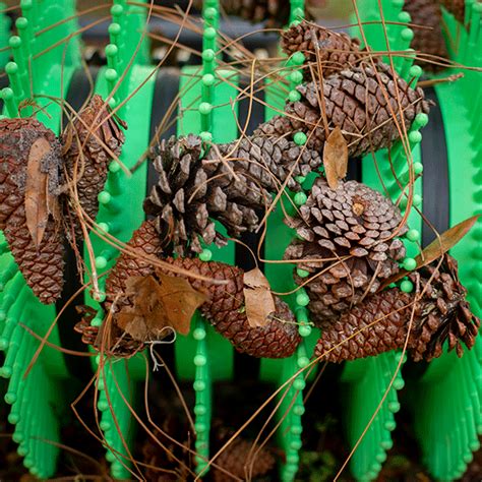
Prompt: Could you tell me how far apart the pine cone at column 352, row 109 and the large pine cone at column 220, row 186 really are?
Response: 4 inches

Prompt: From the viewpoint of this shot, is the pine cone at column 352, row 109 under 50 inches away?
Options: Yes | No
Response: Yes

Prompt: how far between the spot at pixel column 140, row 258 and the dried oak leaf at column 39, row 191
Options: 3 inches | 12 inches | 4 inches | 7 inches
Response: 3 inches

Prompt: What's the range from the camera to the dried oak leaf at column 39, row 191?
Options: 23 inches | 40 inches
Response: 23 inches

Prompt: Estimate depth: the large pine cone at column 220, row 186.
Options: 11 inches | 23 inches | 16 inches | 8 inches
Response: 23 inches

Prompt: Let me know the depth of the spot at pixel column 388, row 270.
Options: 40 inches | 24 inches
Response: 24 inches

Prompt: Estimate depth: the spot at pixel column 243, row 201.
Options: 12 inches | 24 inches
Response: 24 inches

